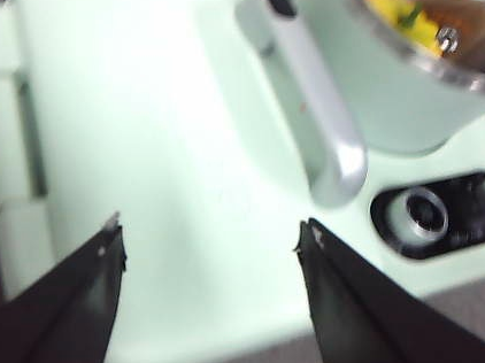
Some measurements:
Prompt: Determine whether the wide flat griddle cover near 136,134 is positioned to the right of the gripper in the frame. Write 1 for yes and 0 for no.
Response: 0

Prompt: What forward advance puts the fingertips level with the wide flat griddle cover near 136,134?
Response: Approximately 14.8 cm.

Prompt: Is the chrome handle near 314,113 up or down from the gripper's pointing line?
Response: Down.

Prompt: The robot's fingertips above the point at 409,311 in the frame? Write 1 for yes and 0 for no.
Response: 1.

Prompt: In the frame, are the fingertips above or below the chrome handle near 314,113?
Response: Below.

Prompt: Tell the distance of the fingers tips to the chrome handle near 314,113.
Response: Approximately 16.9 cm.

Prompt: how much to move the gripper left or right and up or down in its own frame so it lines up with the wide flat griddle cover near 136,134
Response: 4.2 cm to the left and 3.7 cm down.

